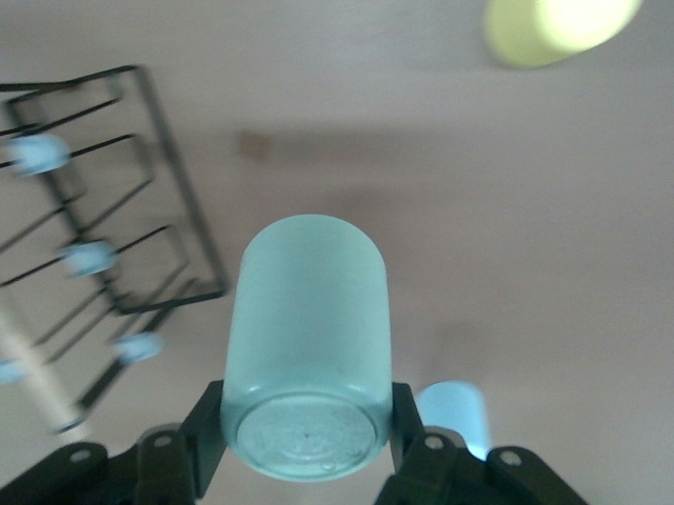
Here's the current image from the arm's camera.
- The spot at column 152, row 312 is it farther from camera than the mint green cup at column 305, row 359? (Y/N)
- Y
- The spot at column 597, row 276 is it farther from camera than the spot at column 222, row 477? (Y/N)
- N
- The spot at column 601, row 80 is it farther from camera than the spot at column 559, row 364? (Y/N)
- N
